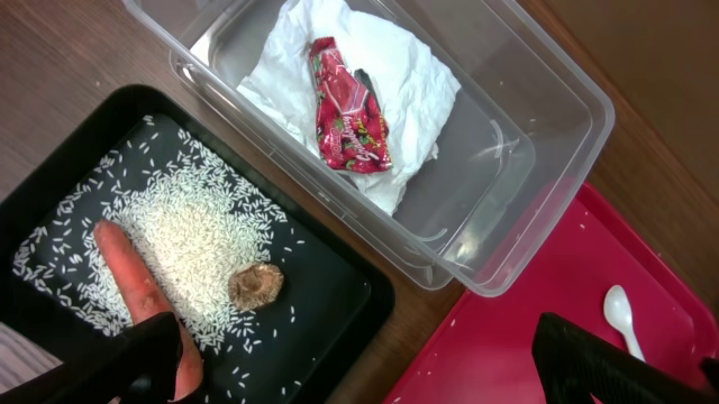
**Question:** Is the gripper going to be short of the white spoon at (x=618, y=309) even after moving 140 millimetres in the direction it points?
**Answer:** yep

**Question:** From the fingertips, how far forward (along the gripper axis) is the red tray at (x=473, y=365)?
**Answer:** 18.0 centimetres forward.

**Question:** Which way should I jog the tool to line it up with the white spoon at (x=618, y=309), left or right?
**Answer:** Hmm, right.

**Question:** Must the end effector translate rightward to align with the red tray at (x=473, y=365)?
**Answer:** yep

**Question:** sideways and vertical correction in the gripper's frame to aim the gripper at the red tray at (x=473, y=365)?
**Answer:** The in-plane displacement from the gripper axis to the red tray at (x=473, y=365) amounts to 11.2 centimetres right and 22.9 centimetres down.

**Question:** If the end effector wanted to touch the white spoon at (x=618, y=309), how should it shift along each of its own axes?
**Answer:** It's 27.8 centimetres right, 20.1 centimetres down and 22.8 centimetres forward.

